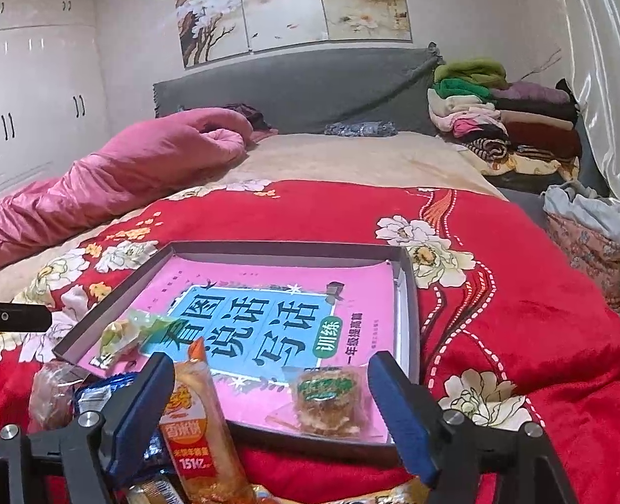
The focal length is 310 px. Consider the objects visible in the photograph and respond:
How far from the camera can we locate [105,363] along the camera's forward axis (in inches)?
8.78

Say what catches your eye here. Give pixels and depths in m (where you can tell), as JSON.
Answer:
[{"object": "orange packet", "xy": [197, 444], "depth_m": 0.125}, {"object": "green-wrapped snack", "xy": [128, 332], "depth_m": 0.231}, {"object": "pink quilt", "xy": [103, 180], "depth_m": 0.663}, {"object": "shallow grey box tray", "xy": [411, 284], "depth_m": 0.263}, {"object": "white curtain", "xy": [615, 100]}]

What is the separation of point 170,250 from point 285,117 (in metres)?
1.81

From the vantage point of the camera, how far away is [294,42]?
1886 millimetres

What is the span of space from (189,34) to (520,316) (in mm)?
2791

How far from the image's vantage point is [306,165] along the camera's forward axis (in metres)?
0.91

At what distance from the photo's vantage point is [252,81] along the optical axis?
1.93 meters

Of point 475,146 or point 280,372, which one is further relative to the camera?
point 475,146

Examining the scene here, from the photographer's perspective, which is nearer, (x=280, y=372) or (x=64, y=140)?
(x=280, y=372)

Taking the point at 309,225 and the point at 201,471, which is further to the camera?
the point at 309,225

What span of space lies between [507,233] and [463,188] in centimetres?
29.2

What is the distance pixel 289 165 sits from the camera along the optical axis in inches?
36.15

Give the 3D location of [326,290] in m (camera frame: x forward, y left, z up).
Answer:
(0.308, -0.017, -0.039)

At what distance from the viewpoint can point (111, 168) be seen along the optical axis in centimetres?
66.8

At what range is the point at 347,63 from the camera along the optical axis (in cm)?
177.3

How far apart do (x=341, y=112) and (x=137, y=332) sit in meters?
1.93

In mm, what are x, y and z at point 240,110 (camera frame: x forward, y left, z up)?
(1793, 423, 922)

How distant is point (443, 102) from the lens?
4.842 feet
